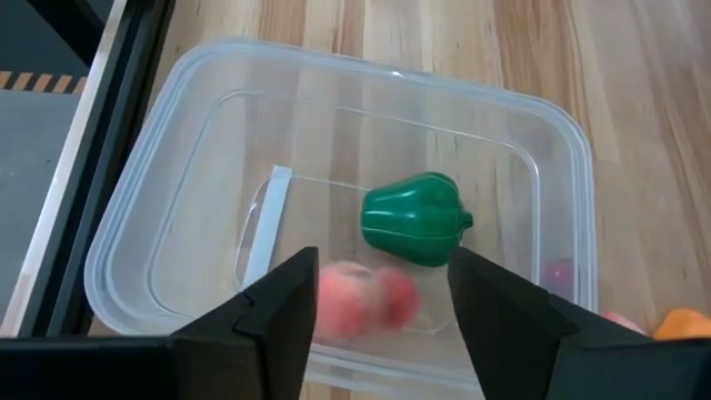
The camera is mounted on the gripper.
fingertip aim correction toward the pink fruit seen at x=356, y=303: 11 mm to the left / 52 mm down
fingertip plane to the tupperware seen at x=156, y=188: 35 mm
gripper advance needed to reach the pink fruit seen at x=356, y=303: 53 mm
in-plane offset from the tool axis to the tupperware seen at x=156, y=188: 88 mm to the left / 13 mm up
